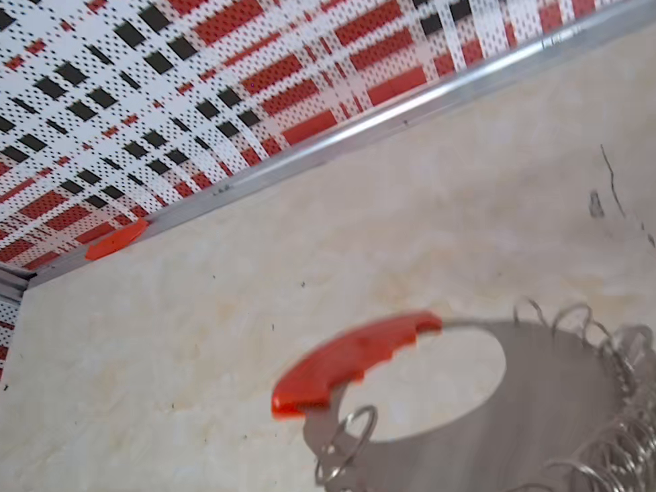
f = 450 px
Estimate the true distance between pixel 272,294 and pixel 82,117. Give it in mm.
It's about 286 mm.
Estimate the true distance between pixel 422,141 and pixel 369,117. Give it in mm.
It's about 100 mm.
Estimate the true distance between pixel 88,168 and pixel 465,80. Give it in mm.
It's about 459 mm.
What's the distance from my viewpoint to pixel 422,141, in mm?
444 mm from the camera.
Which is further off, pixel 88,168 or pixel 426,333?
The farther one is pixel 88,168.
Looking at this photo, what's the depth of pixel 272,294, in mm?
Close to 457 mm.
Compute the depth of pixel 369,117 in camera coordinates. Give it in mm.
Pixel 369,117 sits about 523 mm away.
what depth is pixel 82,117 at
Give it in mm.
535 mm, roughly.
